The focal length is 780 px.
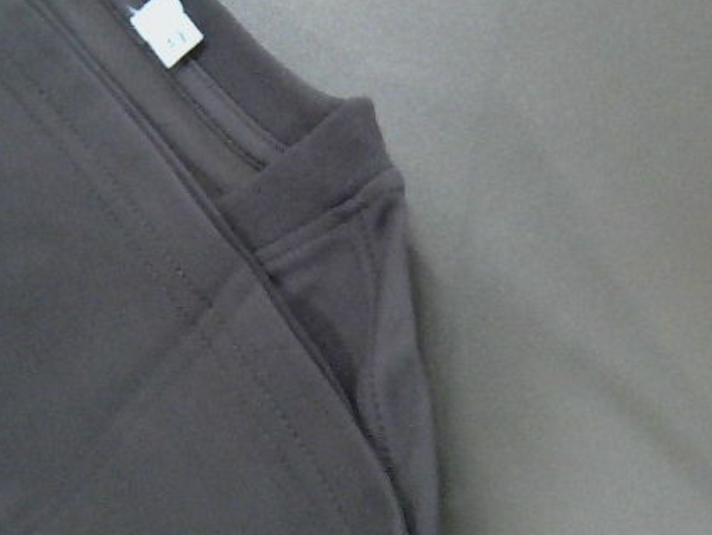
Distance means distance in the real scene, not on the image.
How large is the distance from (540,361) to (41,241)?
0.135 meters

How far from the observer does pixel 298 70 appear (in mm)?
209

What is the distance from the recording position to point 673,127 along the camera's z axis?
20.3 centimetres

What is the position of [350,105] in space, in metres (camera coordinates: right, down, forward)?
(-0.001, -0.041, 0.204)

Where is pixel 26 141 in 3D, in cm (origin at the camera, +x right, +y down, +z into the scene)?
(-8.9, -3.4, 20.9)

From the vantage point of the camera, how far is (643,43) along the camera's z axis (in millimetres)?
205

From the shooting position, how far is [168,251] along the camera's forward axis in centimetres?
20.4

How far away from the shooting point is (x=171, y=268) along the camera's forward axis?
0.668ft

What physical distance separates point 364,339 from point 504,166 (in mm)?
57

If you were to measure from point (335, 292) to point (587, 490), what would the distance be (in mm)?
80

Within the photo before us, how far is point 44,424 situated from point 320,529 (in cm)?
7.9

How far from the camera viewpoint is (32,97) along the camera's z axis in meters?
0.210

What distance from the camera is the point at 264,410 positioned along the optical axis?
20.0 centimetres

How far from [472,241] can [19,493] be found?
13.8 cm

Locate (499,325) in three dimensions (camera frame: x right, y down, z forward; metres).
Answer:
(0.036, 0.015, 0.200)

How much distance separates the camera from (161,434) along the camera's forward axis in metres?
0.201

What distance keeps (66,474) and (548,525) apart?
0.126 m

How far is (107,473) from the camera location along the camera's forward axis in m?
0.200
